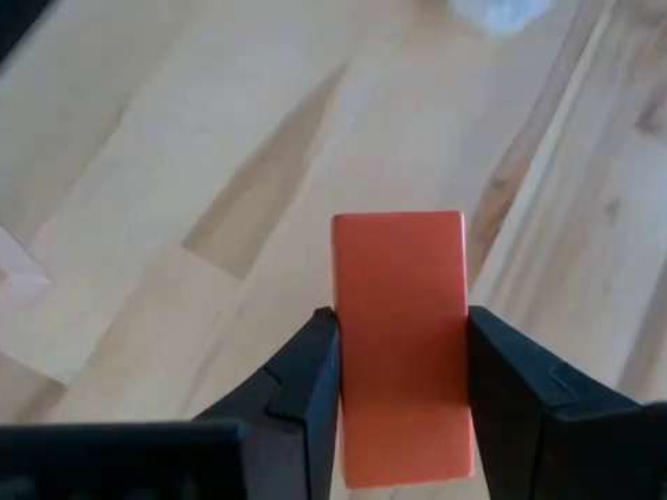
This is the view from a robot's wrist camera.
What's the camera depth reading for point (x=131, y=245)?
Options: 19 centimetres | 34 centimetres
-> 19 centimetres
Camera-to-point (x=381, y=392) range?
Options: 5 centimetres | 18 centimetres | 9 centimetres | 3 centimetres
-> 9 centimetres
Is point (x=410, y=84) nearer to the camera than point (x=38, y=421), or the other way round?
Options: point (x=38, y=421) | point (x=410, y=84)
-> point (x=38, y=421)
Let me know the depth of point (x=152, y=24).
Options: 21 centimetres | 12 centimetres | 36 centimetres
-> 21 centimetres
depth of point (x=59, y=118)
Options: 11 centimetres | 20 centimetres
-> 20 centimetres
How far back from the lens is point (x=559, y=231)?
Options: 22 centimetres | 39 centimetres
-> 22 centimetres
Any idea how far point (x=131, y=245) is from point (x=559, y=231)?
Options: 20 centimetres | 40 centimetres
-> 20 centimetres
